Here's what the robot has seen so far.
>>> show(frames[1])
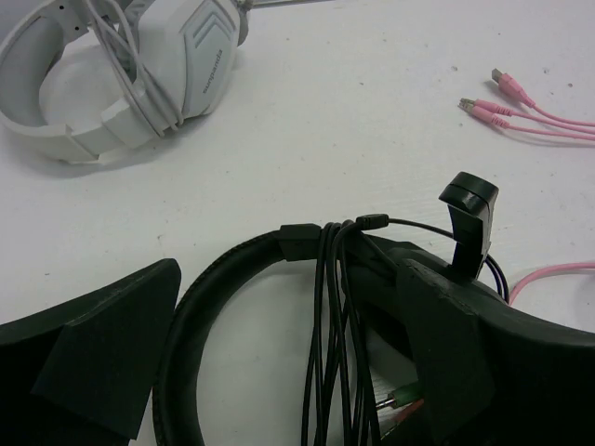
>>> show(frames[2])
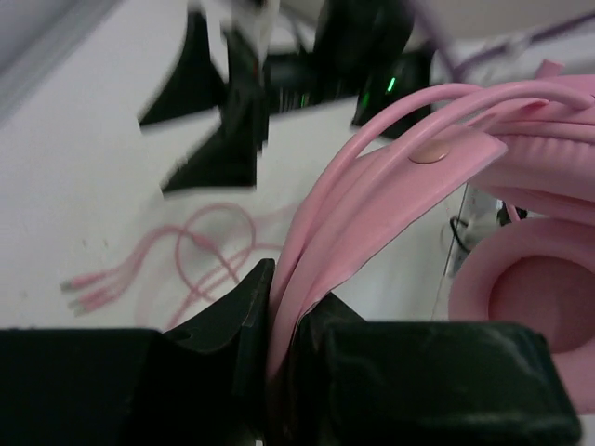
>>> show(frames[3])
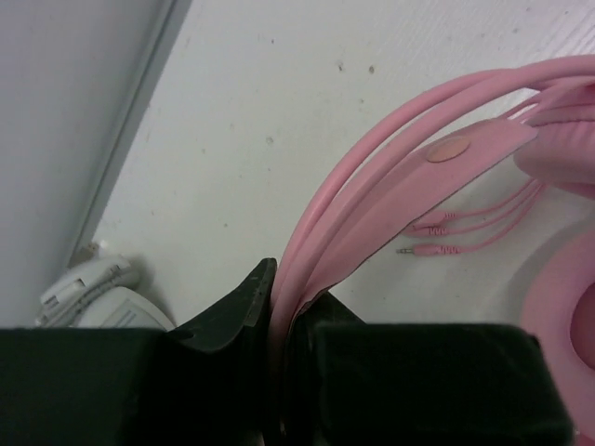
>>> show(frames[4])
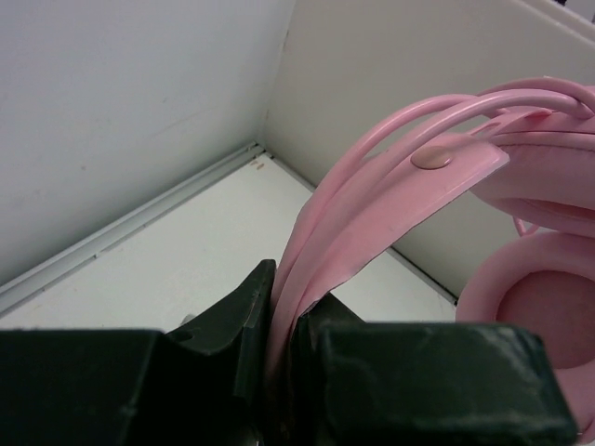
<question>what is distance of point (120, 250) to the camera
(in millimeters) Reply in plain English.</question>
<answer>That's 680mm.</answer>
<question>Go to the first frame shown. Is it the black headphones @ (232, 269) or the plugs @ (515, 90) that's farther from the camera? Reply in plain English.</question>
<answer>The plugs, I'd say.</answer>
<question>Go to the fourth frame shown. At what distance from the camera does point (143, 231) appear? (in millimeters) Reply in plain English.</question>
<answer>It's roughly 720mm from the lens.</answer>
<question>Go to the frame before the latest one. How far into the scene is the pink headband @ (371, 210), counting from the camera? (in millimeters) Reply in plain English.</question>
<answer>100mm, roughly.</answer>
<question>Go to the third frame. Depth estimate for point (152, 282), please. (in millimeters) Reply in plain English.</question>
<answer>Estimated at 432mm.</answer>
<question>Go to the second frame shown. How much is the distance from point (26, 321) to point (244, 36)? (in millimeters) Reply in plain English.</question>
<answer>approx 415mm</answer>
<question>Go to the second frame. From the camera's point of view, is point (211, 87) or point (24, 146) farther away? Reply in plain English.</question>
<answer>Point (24, 146), I'd say.</answer>
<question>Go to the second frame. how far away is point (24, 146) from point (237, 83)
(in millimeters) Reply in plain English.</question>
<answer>Roughly 396mm.</answer>
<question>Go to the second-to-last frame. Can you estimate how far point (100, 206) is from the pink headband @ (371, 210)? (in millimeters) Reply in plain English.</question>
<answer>They're about 471mm apart.</answer>
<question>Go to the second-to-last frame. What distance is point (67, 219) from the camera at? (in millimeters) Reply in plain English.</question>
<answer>Maybe 520mm.</answer>
